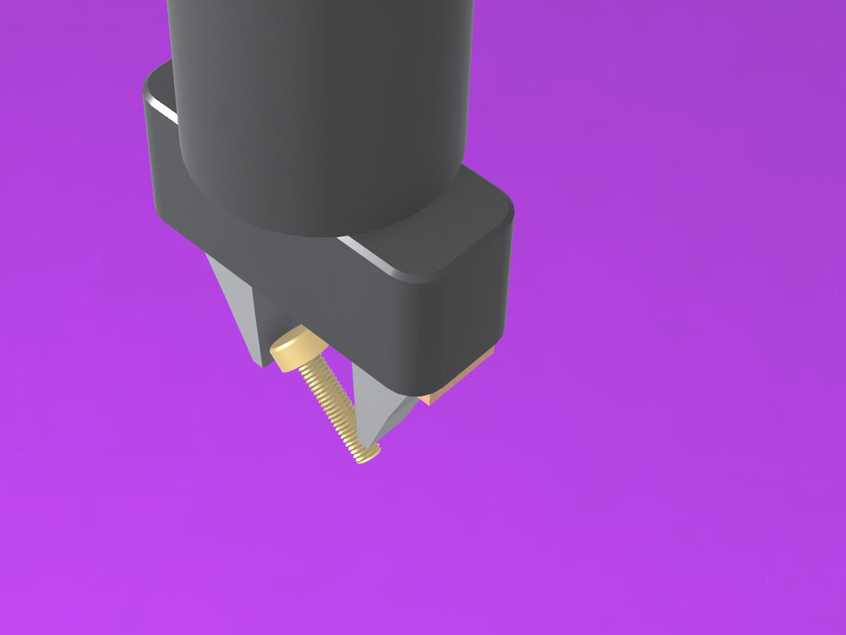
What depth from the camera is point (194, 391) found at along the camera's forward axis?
198.2 centimetres

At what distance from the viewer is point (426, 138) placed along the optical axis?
1.475ft

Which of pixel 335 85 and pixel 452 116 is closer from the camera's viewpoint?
pixel 335 85

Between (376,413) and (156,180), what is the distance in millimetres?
81

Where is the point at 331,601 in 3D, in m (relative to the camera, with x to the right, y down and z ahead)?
(-0.081, 0.252, 1.823)

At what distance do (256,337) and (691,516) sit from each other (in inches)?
54.41

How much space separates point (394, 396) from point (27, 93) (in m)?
1.825

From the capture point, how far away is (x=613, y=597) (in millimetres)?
1827

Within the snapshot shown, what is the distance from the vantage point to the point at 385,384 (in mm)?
487

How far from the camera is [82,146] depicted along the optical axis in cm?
220.7

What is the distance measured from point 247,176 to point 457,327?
0.207 feet

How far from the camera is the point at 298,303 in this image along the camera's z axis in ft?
1.626

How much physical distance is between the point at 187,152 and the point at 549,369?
1.549 metres

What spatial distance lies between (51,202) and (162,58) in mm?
246

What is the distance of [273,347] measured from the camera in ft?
1.794

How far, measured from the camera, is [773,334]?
2033 millimetres

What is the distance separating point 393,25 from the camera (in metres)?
0.417

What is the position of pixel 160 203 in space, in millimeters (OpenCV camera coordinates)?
(-66, -29, 518)

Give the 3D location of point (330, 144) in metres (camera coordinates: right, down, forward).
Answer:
(-0.020, -0.037, 0.438)
